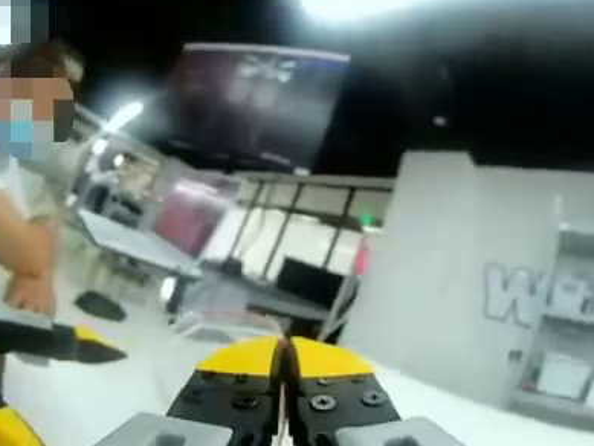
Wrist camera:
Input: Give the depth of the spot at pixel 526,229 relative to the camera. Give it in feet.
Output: From the viewpoint of this photo, the spot at pixel 526,229 is 7.6 feet away.
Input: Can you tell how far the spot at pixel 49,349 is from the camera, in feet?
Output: From the look of it, the spot at pixel 49,349 is 0.6 feet from the camera.
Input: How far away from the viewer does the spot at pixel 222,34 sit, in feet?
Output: The estimated depth of the spot at pixel 222,34 from the camera is 8.2 feet.
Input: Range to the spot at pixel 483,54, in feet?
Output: The distance from the camera to the spot at pixel 483,54 is 5.8 feet.
